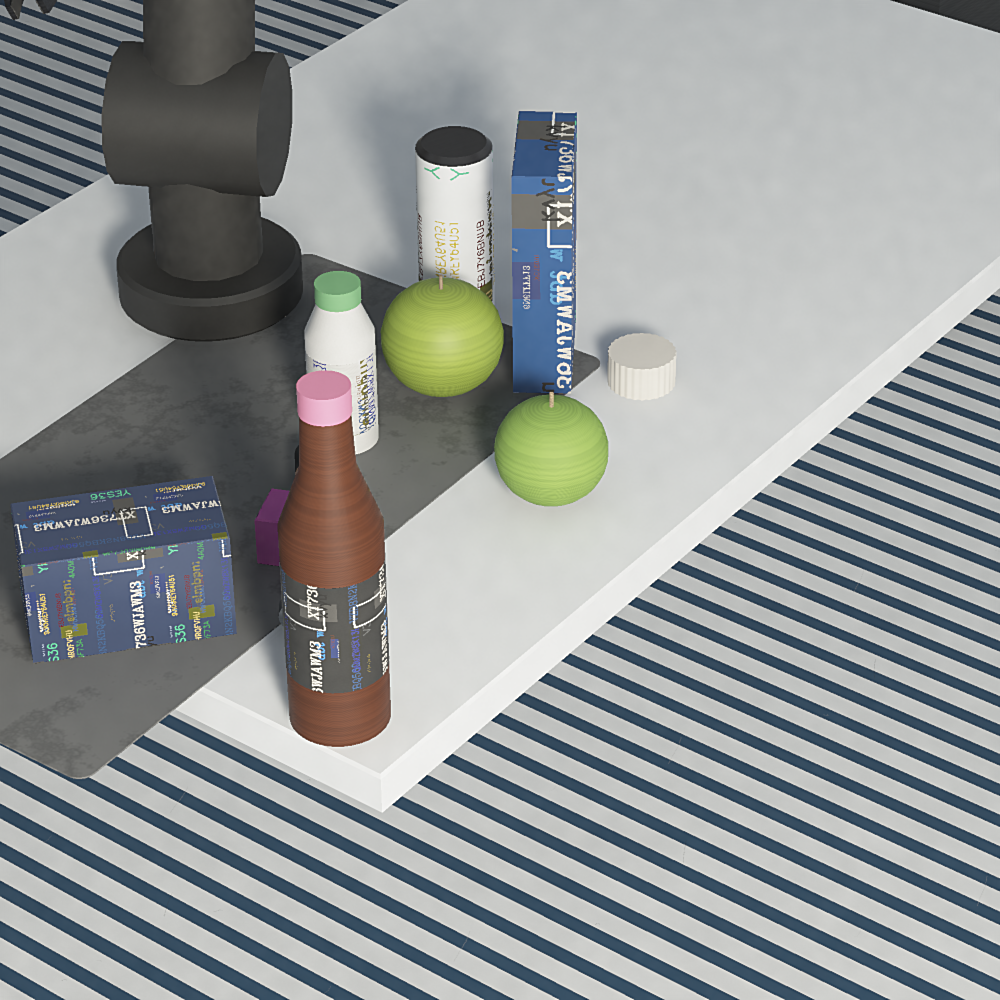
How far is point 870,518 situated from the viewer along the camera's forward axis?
9.971ft

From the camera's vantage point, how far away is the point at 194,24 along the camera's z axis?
2.060m

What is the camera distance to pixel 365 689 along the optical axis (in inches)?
69.88

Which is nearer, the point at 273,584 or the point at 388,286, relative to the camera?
the point at 273,584

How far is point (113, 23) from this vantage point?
394.4 centimetres

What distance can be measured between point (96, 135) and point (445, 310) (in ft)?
5.708

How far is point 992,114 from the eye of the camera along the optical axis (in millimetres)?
2418

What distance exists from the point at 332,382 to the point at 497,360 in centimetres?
40.2

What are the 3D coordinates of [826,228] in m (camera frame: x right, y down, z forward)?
(0.241, -0.200, 2.275)

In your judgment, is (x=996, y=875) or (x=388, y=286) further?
(x=996, y=875)

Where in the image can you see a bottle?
[333, 578]

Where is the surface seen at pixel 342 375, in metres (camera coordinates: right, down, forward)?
(-0.086, -0.068, 1.692)

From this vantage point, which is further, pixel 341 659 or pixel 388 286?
pixel 388 286

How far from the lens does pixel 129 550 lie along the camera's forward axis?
71.92 inches

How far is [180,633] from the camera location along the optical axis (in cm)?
186.9

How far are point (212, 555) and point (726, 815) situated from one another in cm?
94.6

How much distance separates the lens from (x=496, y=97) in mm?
2449

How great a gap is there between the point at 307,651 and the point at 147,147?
0.478 meters

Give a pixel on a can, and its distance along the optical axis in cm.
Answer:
(455, 206), 210.7 cm
